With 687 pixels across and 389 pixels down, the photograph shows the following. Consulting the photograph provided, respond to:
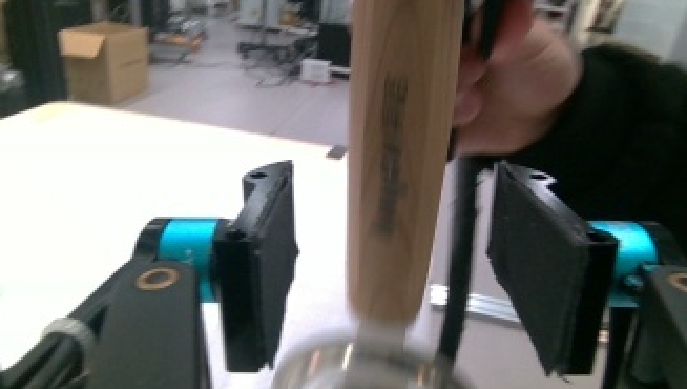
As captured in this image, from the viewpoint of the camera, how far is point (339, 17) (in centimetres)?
354.9

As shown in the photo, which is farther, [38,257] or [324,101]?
[324,101]

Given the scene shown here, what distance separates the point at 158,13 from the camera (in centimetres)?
351.0

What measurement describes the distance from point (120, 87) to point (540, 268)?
2751mm

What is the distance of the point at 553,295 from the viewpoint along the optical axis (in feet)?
0.251

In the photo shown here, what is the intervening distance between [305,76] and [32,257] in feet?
10.069

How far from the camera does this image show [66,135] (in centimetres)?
55.5

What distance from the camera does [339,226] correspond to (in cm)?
44.5

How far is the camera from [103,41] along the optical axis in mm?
2280

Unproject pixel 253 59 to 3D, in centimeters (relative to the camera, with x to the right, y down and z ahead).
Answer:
(-73.5, -109.8, 368.5)

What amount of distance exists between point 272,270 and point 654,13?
172.09 inches

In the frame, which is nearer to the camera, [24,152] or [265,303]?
[265,303]

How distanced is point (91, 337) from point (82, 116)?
25.48 inches

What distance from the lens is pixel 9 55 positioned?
107.39 inches

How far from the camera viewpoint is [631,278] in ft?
0.236

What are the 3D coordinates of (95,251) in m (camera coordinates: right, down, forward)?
(-0.198, 0.045, 0.368)

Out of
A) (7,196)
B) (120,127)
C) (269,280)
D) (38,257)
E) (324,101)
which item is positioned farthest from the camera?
(324,101)

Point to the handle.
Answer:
[404,114]
